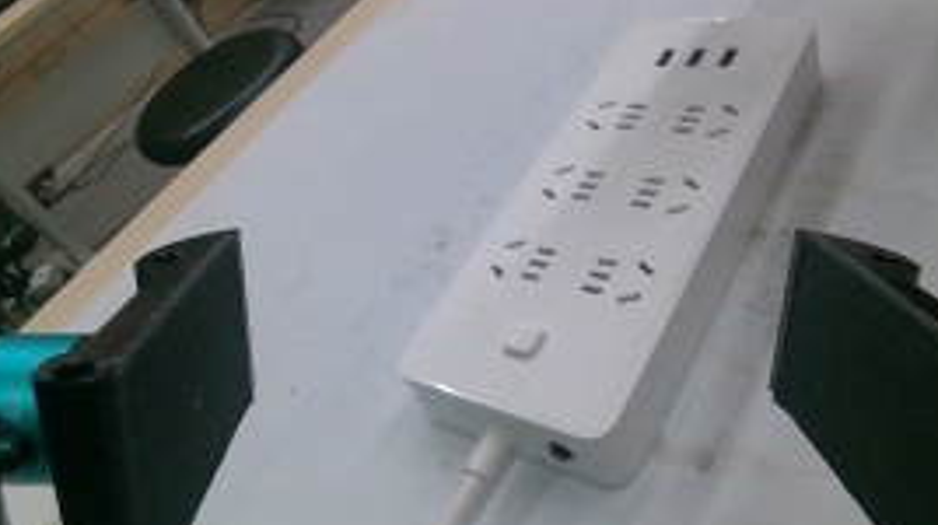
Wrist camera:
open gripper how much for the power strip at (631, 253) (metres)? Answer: Approx. 0.092 metres.
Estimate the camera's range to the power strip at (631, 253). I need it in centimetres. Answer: Approx. 26.6 centimetres.
